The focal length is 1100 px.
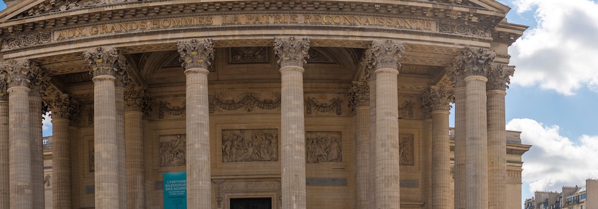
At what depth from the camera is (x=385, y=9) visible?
40563 millimetres

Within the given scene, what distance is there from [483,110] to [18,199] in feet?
58.9

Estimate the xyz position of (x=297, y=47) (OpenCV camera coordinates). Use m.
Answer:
(-0.05, -2.05, 39.77)

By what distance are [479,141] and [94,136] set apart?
15239 mm

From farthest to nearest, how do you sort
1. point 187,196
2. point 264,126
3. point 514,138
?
point 514,138 → point 264,126 → point 187,196

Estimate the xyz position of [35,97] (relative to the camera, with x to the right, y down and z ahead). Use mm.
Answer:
(-10347, -269, 42742)

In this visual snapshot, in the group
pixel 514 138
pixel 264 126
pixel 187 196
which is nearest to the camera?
pixel 187 196

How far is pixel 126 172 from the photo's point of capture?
4330cm

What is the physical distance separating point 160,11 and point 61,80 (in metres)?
9.02

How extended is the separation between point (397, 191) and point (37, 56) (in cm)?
1452

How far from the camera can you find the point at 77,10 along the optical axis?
4067 cm

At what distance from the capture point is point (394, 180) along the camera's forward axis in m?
40.0

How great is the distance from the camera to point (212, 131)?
153 feet

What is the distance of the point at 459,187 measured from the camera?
42221 mm

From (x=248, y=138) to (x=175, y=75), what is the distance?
14.0ft

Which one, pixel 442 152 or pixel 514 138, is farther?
pixel 514 138

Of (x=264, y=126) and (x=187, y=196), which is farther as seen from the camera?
(x=264, y=126)

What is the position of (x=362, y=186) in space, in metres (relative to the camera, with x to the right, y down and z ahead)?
(2.48, 3.24, 43.36)

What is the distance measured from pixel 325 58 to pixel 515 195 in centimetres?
1971

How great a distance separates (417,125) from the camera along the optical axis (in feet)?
158

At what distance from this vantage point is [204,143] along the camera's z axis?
39.7 metres

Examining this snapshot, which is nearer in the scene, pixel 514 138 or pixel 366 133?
pixel 366 133

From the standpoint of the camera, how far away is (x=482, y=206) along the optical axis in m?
40.8
